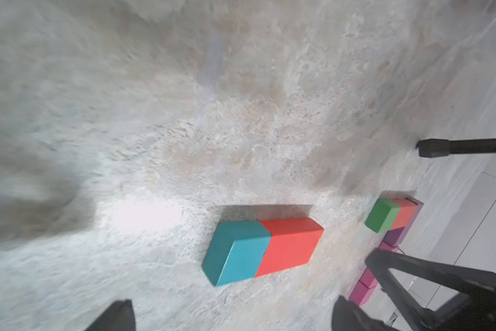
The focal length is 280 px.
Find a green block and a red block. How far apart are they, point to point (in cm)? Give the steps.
Green block: pixel (384, 212), depth ≈ 27.6 cm
Red block: pixel (296, 235), depth ≈ 17.3 cm
Offset across the image ≈ 11.1 cm
Depth offset = 27.6 - 17.3 = 10.3 cm
Total distance = √(offset across the image² + depth offset²) = √(11.1² + 10.3²) = 15.1 cm
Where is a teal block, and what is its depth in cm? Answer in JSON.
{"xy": [239, 243], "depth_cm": 14.0}
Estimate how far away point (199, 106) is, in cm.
11.0
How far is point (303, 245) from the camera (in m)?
0.18
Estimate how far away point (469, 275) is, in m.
0.20
